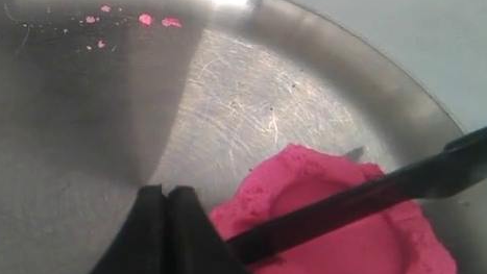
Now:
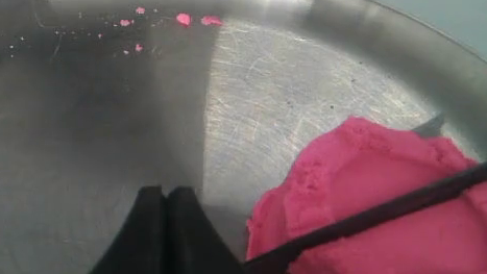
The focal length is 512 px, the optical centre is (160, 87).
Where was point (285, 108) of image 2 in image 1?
[229, 108]
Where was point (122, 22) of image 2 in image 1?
[88, 19]
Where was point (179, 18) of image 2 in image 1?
[142, 18]
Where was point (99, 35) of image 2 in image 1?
[65, 30]
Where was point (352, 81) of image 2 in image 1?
[292, 87]
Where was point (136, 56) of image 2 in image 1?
[98, 52]
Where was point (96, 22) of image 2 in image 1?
[63, 18]
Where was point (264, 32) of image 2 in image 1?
[218, 36]
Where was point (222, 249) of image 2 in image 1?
on the gripper
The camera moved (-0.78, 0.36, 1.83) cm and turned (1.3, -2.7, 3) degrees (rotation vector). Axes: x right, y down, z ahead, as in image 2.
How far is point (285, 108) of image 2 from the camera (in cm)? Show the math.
In image 1: (229, 108)
Lens distortion: small
With the camera's turn undone = (229, 108) rotated by (-1.3, 2.7, -3) degrees = (255, 116)
Parallax in x = 255 - 285 = -30 px
Pixels from centre = 255 - 160 = 95 px
Depth = (focal length * move right - pixels from centre * move ahead) / parallax = (512 * (-0.78) - 95 * 1.83) / (-30) = (-399.36 - 173.85) / (-30) = -573.21 / (-30) = 19.1 cm
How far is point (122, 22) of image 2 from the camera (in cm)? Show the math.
In image 1: (88, 19)
Lens distortion: small
With the camera's turn undone = (88, 19) rotated by (-1.3, 2.7, -3) degrees = (109, 34)
Parallax in x = 109 - 122 = -13 px
Pixels from centre = 109 - 160 = -51 px
Depth = (focal length * move right - pixels from centre * move ahead) / parallax = (512 * (-0.78) - (-51) * 1.83) / (-13) = (-399.36 - (-93.33)) / (-13) = -306.03 / (-13) = 23.5 cm
